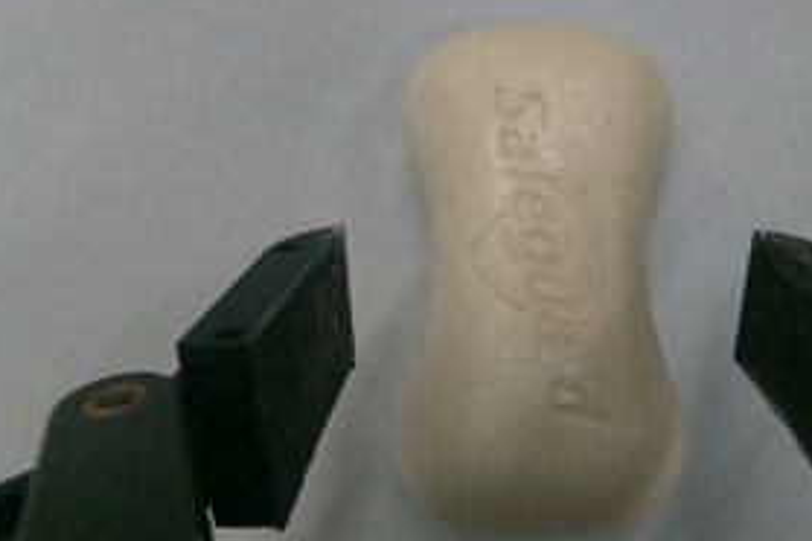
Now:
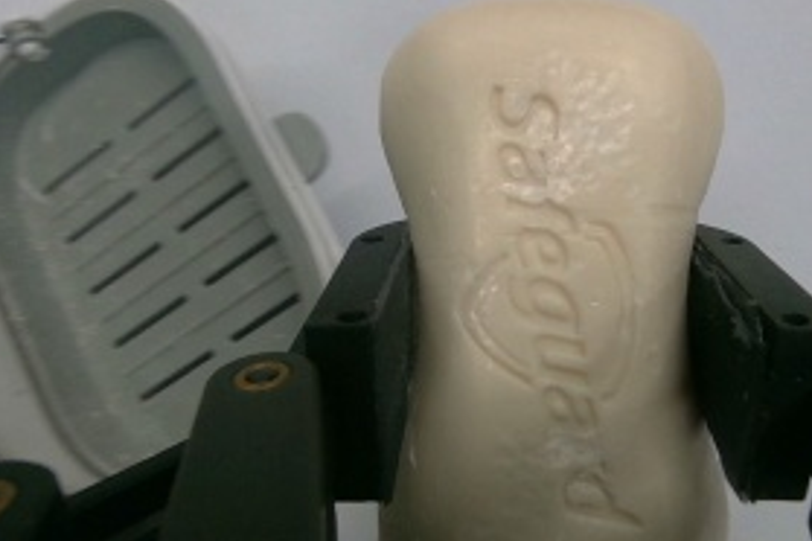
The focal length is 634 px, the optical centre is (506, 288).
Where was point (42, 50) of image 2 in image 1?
out of view
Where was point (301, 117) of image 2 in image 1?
out of view
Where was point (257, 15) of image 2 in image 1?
out of view
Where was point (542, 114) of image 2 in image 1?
moved
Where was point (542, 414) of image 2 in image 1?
moved
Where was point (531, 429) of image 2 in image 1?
moved
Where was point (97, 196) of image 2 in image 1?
out of view
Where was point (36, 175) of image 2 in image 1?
out of view
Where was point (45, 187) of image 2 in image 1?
out of view
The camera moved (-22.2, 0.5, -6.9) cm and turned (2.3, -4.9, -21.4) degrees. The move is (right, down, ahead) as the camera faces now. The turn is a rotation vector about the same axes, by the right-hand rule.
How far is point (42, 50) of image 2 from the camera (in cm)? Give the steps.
Match in image 1: out of view, so can't triangulate
Estimated depth ≈ 15.7 cm
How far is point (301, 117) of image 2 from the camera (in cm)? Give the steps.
Match in image 1: out of view, so can't triangulate
Estimated depth ≈ 20.3 cm
